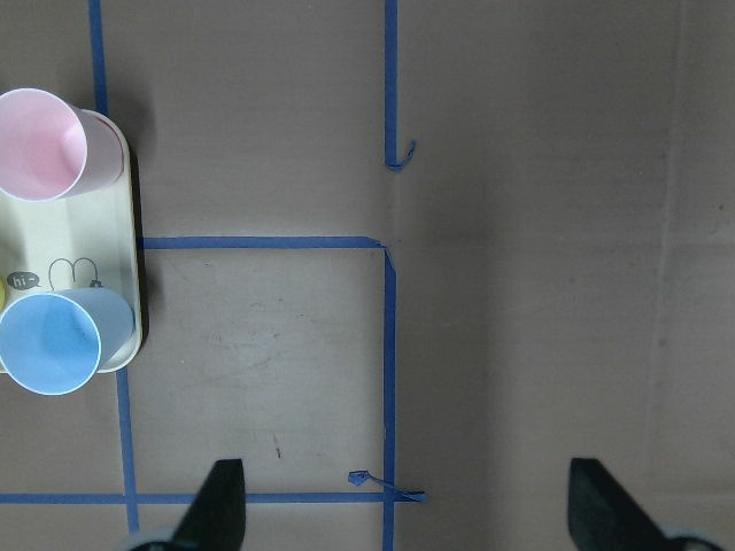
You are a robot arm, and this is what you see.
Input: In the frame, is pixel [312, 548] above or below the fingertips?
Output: In the frame, pixel [312, 548] is below the fingertips.
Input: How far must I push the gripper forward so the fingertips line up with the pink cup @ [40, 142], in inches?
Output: 11.0 in in the pointing direction.
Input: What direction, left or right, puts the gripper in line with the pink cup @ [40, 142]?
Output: left
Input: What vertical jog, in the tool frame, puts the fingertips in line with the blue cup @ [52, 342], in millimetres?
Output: It's 27 mm down.
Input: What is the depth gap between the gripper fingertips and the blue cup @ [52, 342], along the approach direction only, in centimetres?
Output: Approx. 27.3 cm.
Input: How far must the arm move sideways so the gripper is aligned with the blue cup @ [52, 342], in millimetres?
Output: Approximately 275 mm left.
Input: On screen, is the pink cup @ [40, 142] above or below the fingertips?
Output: The pink cup @ [40, 142] appears above the fingertips in the picture.
